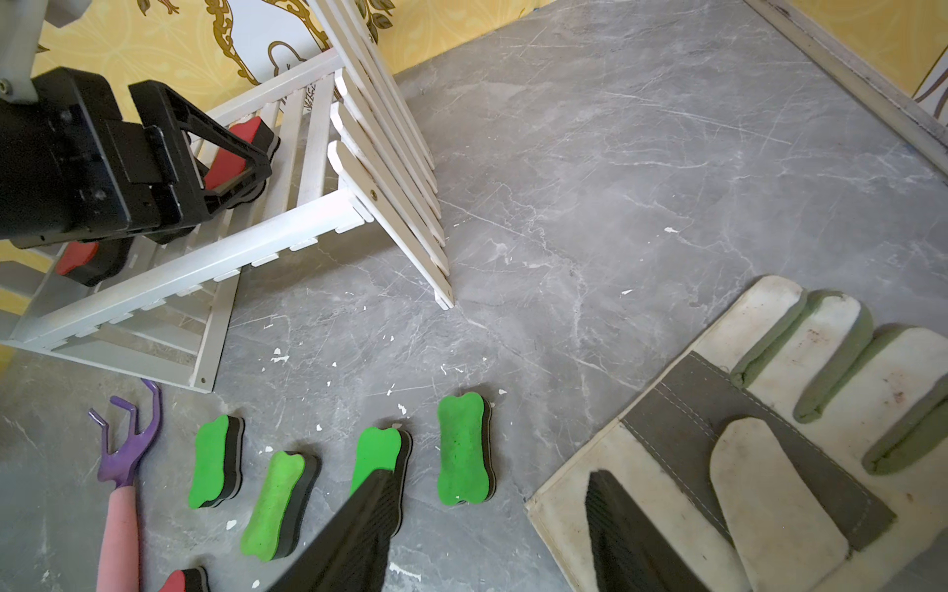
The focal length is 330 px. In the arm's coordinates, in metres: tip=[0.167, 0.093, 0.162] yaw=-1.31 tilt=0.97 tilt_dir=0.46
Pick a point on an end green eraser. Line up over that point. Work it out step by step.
End green eraser: pixel (218, 442)
Going straight down, the gripper lands at: (548, 486)
Gap right in the image ~ -0.302 m
Gap up in the image ~ 0.030 m
Image right, in the arm's axes = (cos(yaw), sin(yaw)) = (cos(-1.31), sin(-1.31)) = (0.258, -0.966)
Image up, in the arm's axes = (-sin(yaw), cos(yaw)) = (0.966, 0.258)
Move = gap right * image right + gap up * image up = -0.302 * (0.258, -0.966) + 0.030 * (0.966, 0.258) = (-0.049, 0.299) m
Goal = tip + move = (0.167, 0.093) + (-0.049, 0.299) = (0.118, 0.392) m
Length of the move = sqrt((-0.049)**2 + 0.299**2) = 0.303 m
Lined up already (within 0.02 m)? 0.303 >= 0.02, so no
